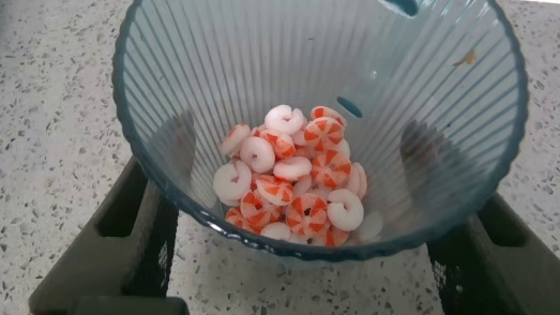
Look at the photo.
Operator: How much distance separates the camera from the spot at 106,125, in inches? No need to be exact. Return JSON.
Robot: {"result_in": 7}
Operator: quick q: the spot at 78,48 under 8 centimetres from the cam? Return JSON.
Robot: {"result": false}
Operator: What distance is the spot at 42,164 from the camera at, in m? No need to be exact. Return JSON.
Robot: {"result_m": 0.17}
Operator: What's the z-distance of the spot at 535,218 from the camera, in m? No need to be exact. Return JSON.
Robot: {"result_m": 0.17}
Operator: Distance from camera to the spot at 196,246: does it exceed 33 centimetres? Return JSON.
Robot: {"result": false}
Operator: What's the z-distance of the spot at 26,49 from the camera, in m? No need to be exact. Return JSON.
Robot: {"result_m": 0.20}
